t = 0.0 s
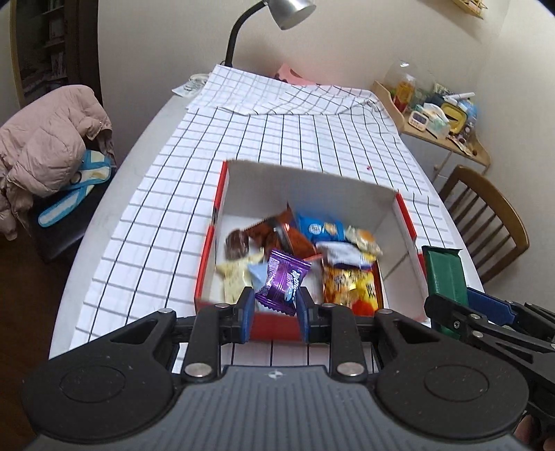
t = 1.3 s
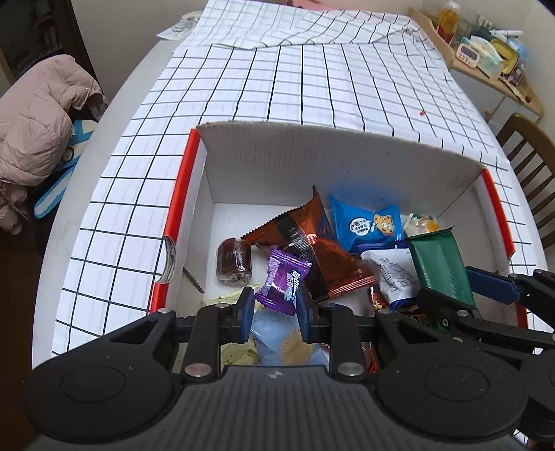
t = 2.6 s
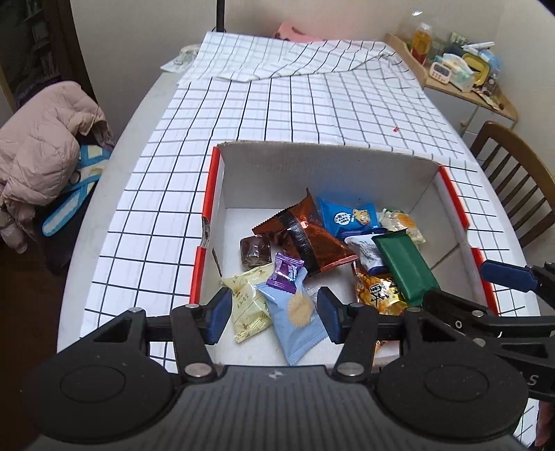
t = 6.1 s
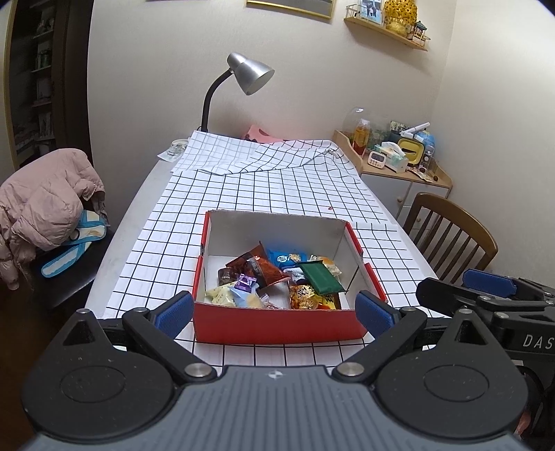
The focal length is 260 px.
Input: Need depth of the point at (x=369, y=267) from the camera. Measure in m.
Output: 0.409
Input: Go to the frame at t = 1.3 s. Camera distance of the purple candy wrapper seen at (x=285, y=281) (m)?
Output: 0.164
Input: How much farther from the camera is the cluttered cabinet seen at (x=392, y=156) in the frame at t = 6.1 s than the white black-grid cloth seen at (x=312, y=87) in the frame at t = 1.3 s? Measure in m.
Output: 0.669
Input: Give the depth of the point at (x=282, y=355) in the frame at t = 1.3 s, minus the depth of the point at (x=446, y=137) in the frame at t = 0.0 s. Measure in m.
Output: -0.747
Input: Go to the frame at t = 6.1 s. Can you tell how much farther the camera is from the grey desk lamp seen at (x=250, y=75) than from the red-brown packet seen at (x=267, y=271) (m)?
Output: 0.329
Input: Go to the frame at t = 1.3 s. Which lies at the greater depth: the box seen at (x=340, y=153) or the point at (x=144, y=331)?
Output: box seen at (x=340, y=153)
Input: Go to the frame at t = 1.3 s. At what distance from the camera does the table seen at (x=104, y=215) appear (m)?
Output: 0.261
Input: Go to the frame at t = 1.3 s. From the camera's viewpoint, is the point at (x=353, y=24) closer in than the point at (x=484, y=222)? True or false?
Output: false
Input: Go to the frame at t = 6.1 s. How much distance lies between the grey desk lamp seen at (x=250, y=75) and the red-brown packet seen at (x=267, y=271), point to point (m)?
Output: 0.691
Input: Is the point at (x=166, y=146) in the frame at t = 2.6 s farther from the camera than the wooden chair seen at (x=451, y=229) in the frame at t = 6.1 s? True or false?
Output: false
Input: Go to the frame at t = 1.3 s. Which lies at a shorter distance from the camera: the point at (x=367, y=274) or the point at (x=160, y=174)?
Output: point at (x=367, y=274)
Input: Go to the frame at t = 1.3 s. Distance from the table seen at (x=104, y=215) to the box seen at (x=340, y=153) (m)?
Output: 0.266
